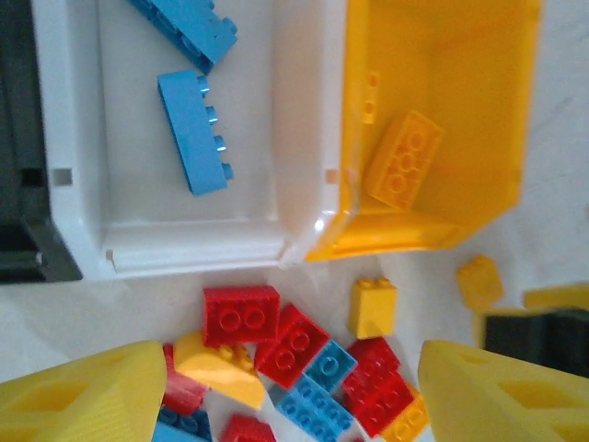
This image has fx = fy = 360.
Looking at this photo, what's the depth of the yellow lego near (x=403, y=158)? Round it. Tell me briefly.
The estimated depth of the yellow lego near (x=403, y=158) from the camera is 25 centimetres.

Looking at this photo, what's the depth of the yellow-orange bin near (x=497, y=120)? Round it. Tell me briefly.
The estimated depth of the yellow-orange bin near (x=497, y=120) from the camera is 22 centimetres.

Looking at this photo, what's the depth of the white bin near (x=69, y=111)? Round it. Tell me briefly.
The estimated depth of the white bin near (x=69, y=111) from the camera is 13 centimetres.

